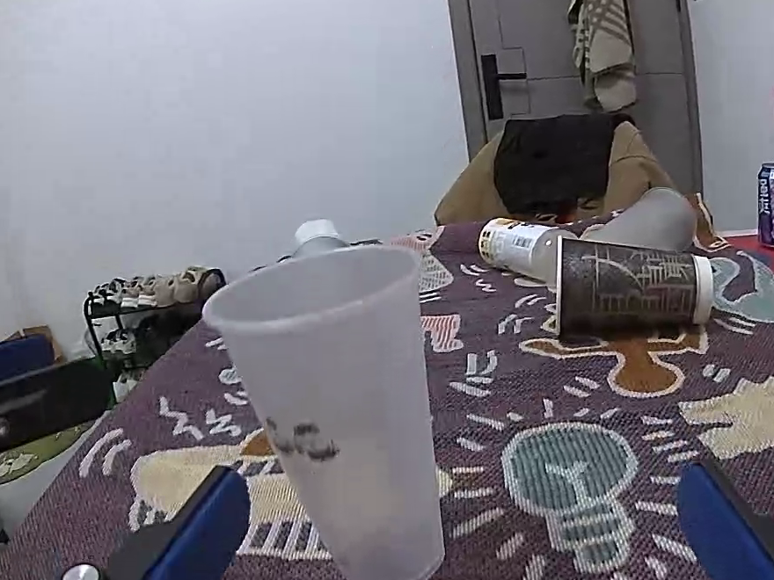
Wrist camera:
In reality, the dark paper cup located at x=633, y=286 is 79 mm wide.
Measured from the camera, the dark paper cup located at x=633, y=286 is 437 mm away.
